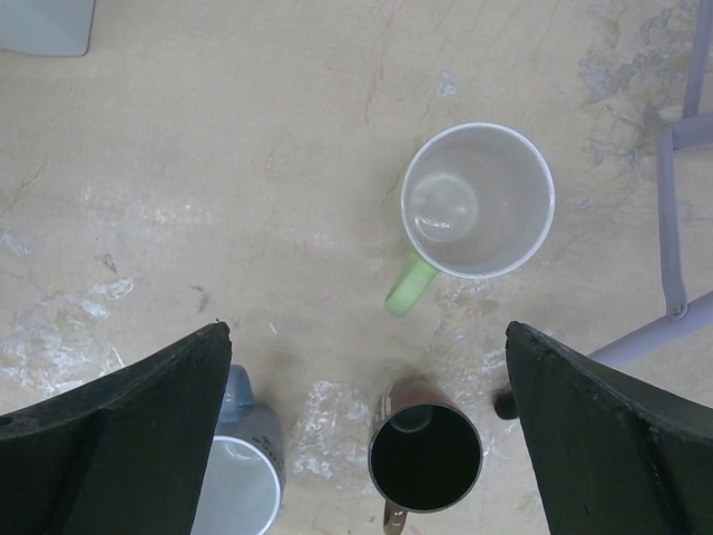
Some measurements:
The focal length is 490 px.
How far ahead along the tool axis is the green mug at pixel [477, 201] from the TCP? 191 mm.
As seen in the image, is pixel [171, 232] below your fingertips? No.
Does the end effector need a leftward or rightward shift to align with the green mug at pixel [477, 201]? Right.
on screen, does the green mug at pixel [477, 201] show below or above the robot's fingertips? Above.
